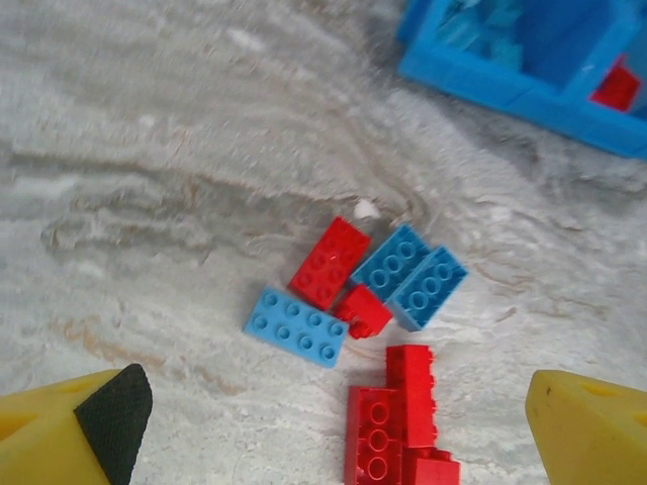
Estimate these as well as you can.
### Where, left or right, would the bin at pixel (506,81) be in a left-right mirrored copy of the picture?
left

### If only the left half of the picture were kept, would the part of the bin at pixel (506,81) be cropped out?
yes

